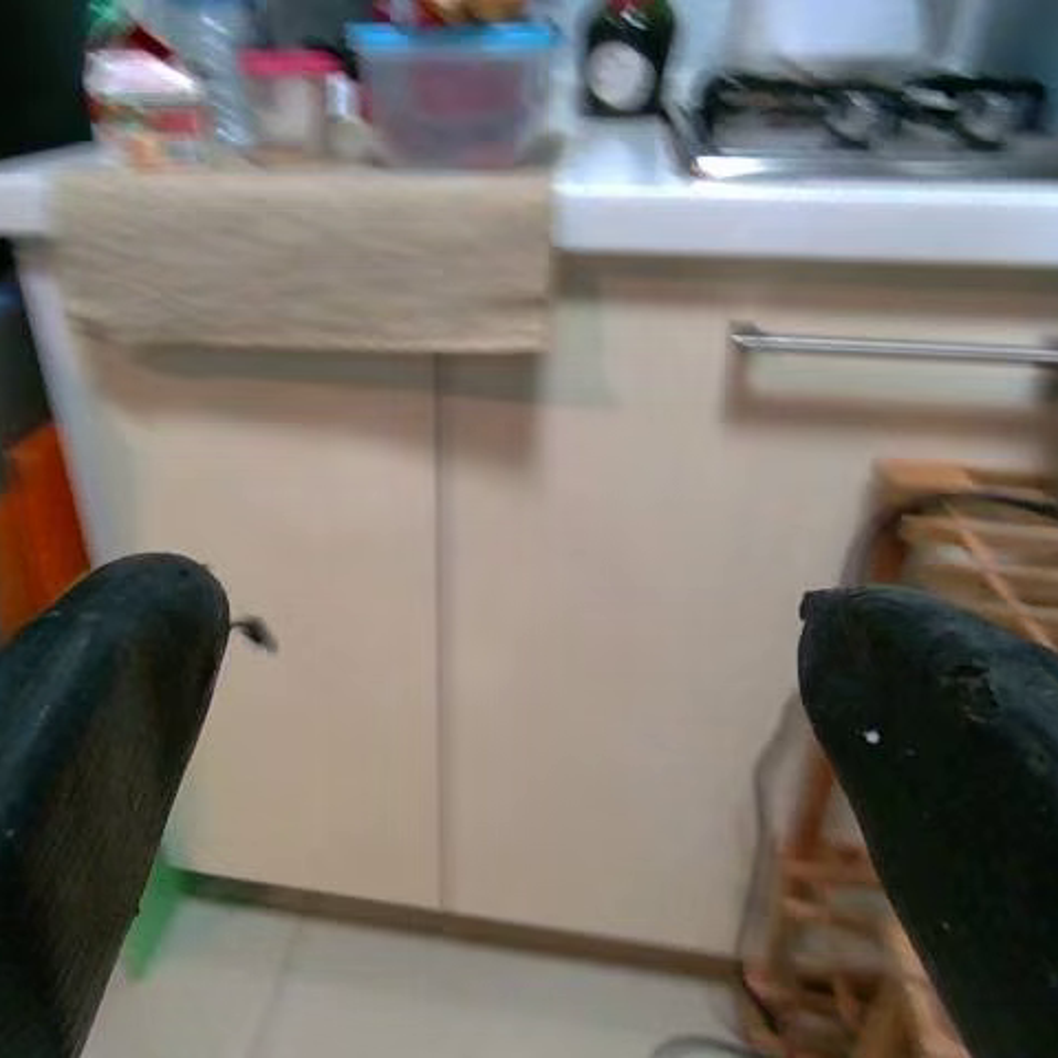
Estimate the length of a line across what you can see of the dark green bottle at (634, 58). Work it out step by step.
Real span: about 8.5 cm
Edge pixels: (585, 58), (668, 58)
Span in pixels = 668 - 585 = 83 px
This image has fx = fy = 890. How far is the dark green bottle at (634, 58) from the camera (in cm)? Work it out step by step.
Depth = focal length * real span / span in pixels = 890 * 8.5 / 83 = 91.1 cm
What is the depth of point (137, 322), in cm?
60.4
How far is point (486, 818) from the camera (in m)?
0.799
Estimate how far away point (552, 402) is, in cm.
60.4
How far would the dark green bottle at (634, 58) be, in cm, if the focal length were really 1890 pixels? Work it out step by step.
Depth = focal length * real span / span in pixels = 1890 * 8.5 / 83 = 193.6 cm
